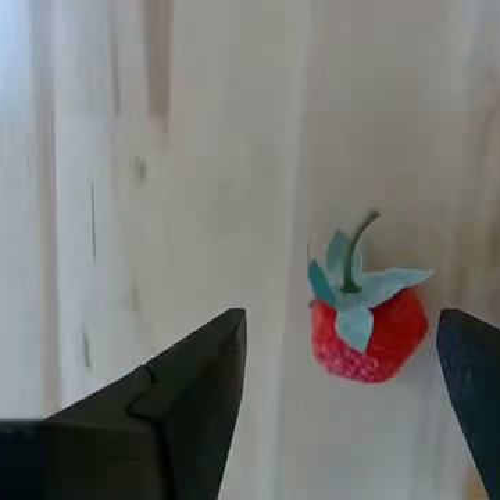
**Question:** What is the current distance between the fingertips and the strawberry at <370, 320> (mm)? Just the number.
**Answer:** 17

